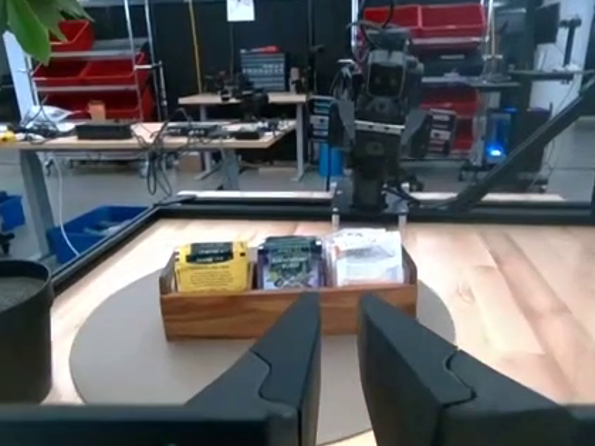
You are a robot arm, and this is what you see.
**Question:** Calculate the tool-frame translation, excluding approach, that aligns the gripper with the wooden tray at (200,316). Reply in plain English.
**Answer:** Move 103 mm to the left and 165 mm down.

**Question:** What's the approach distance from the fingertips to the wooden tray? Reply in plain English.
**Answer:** About 289 mm along the axis.

